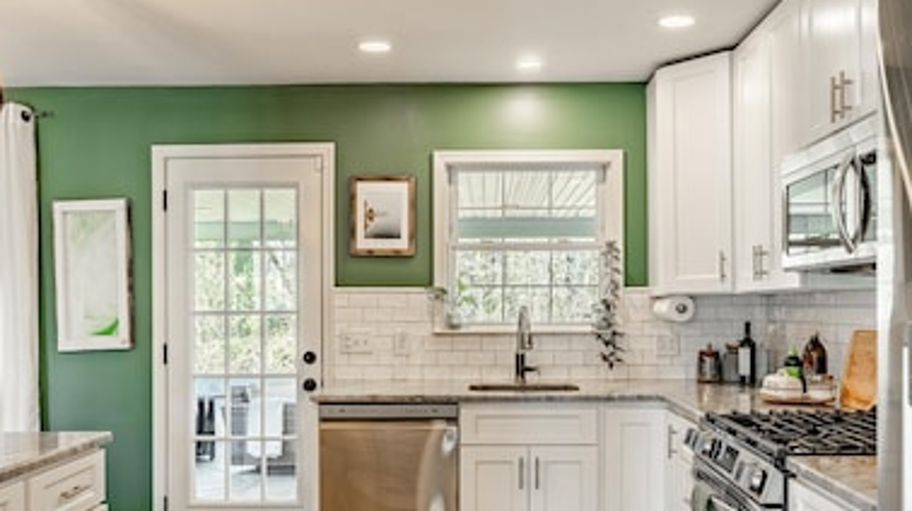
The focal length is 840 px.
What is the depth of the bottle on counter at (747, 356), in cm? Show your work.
Edges: (746, 320), (746, 385)
Actual size ≈ 31.4 cm
Size in pixels = 385 - 320 = 65 px
Depth = focal length × actual size / size in pixels = 840 × 31.4 / 65 = 405.8 cm
